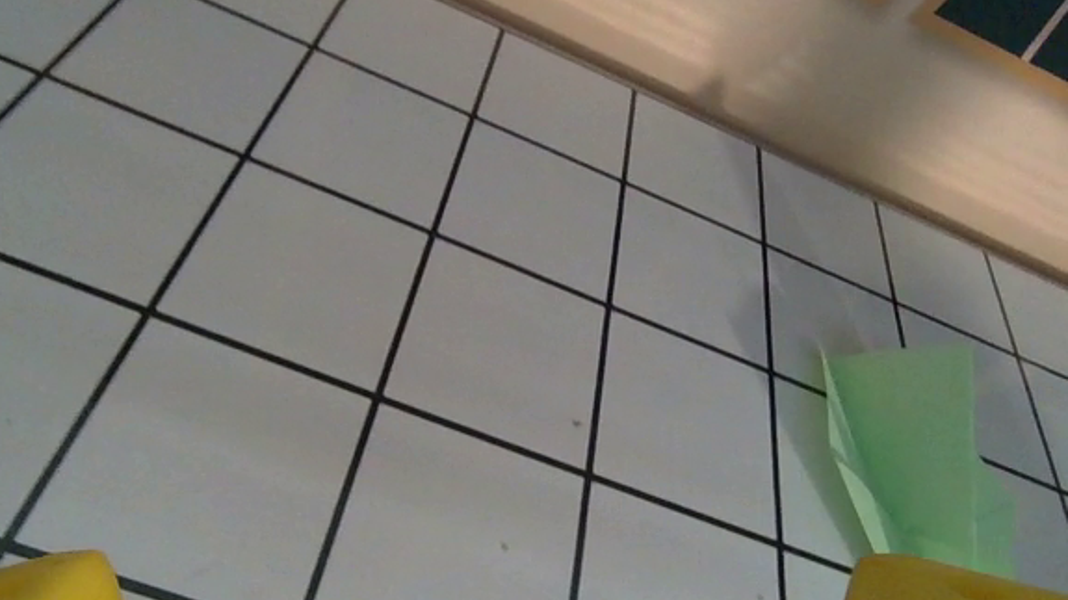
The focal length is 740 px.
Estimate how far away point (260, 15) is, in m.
0.418
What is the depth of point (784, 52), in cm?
50.1
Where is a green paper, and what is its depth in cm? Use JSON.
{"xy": [929, 500], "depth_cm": 34.8}
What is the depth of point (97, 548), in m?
0.244
